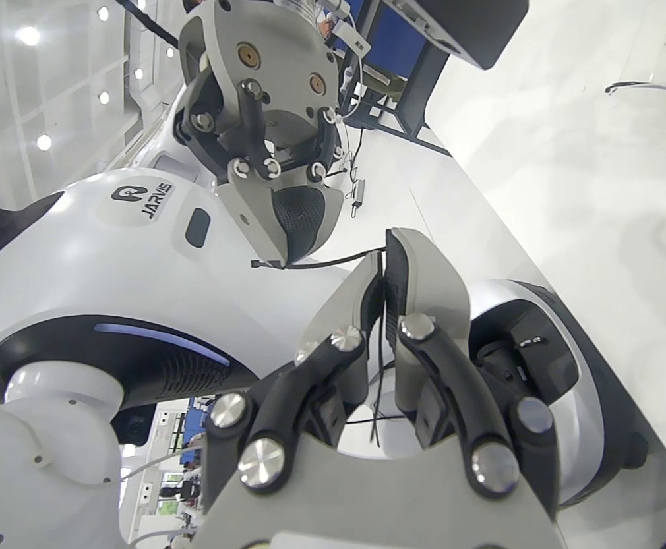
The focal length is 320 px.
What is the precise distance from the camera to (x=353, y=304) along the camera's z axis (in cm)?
9.8

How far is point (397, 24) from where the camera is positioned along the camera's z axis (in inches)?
53.04

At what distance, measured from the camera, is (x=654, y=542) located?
55.4 centimetres

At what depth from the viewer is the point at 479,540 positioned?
5.1 centimetres

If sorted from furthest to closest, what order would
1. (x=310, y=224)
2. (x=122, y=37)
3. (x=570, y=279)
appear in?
(x=122, y=37), (x=570, y=279), (x=310, y=224)

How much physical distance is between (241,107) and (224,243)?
0.299m

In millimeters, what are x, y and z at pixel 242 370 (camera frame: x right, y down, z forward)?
(-108, 121, 425)

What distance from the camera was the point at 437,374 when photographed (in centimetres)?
7.4

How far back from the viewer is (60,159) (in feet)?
13.792

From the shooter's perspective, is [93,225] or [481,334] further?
[481,334]

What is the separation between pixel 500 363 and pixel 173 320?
0.799 meters

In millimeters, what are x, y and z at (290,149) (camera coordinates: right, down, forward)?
(-21, -68, 172)

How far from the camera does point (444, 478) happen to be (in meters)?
0.058

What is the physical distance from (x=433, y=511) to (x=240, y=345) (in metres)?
0.366

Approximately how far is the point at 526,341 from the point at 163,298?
0.799 meters

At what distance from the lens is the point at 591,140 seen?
31.3 cm

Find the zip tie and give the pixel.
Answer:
(332, 260)

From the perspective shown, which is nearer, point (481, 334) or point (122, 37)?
point (481, 334)
